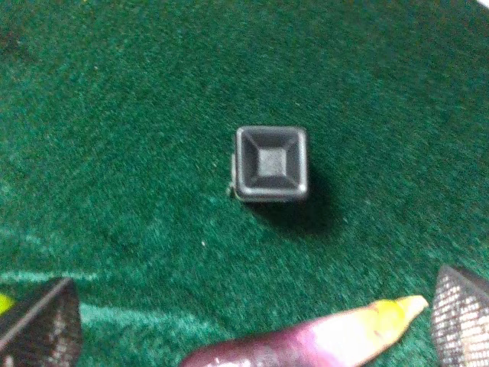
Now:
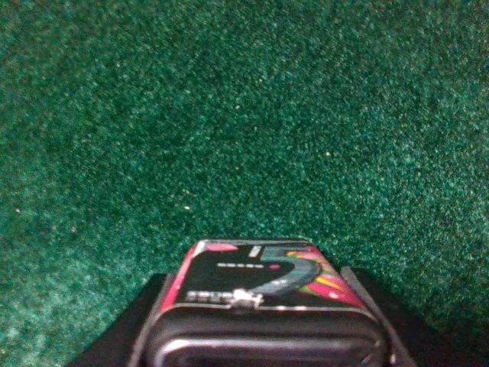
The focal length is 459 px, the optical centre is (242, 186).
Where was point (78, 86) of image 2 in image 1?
[185, 76]
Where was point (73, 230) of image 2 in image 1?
[181, 142]
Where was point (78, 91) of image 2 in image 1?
[185, 78]
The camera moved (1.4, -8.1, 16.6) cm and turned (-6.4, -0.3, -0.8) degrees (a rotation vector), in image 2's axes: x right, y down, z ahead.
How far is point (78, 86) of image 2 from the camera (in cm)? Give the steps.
Match in image 1: (185, 76)
Lens distortion: small
With the camera's turn undone = (185, 76) rotated by (6.4, 0.3, 0.8) degrees = (187, 19)
Shift in x = 187 − 78 = 109 px
Pixels from centre = 187 − 242 = -55 px
Depth = (focal length × move right − pixels from centre × move ahead) ÷ shift = (459 × 1.4 − (-55) × 16.6) ÷ 109 = (642.6 − (-913)) ÷ 109 = 1555.6 ÷ 109 = 14.3 cm
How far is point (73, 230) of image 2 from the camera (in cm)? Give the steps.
Match in image 1: (181, 142)
Lens distortion: small
With the camera's turn undone = (181, 142) rotated by (6.4, 0.3, 0.8) degrees = (183, 89)
Shift in y = 89 − 230 = -141 px
Pixels from centre = 89 − 186 = -97 px
Depth = (focal length × move down − pixels from centre × move ahead) ÷ shift = (459 × (-8.1) − (-97) × 16.6) ÷ (-141) = (-3717.9 − (-1610.2)) ÷ (-141) = -2107.7 ÷ (-141) = 14.9 cm
